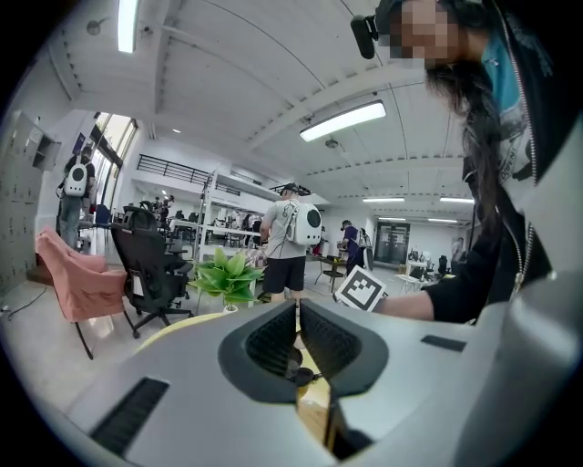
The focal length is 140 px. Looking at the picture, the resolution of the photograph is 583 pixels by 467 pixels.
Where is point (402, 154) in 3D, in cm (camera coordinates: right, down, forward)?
(205.8, -149.3, 200.4)

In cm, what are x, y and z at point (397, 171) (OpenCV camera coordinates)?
(235.1, -138.7, 253.5)

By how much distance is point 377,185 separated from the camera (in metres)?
3.482

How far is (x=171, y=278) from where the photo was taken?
3.047ft

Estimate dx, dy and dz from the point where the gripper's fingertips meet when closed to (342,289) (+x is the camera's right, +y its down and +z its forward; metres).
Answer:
(0.078, 0.046, 0.114)

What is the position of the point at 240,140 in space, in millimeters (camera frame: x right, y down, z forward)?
(-1115, -1966, 2477)

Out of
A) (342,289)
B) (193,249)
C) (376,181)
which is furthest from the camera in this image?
(376,181)

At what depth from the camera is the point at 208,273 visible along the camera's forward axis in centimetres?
24.7

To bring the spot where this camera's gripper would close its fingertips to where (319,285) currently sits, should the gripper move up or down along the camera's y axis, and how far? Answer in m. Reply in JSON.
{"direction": "down", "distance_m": 1.168}

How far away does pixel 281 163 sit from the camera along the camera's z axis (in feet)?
10.766

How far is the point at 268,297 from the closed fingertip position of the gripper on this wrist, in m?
2.036

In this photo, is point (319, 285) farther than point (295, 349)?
Yes

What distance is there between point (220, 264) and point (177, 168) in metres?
7.261

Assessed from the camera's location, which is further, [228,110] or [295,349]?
[228,110]

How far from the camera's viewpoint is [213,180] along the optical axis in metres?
1.777

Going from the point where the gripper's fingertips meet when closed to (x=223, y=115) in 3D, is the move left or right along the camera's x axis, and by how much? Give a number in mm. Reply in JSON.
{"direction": "left", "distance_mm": 1183}

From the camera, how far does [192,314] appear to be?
1175 millimetres

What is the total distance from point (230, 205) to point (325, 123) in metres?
1.849

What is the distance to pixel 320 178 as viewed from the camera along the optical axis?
3727mm

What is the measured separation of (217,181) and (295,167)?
207.7 cm

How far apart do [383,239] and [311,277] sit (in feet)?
10.671

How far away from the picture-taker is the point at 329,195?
467.0cm

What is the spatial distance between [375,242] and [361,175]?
282.1 cm

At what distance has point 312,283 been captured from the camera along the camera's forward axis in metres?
3.145

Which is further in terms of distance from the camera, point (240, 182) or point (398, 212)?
point (398, 212)

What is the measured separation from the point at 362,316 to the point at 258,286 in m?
2.573

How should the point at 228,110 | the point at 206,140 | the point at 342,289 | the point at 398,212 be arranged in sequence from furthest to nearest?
1. the point at 398,212
2. the point at 206,140
3. the point at 228,110
4. the point at 342,289
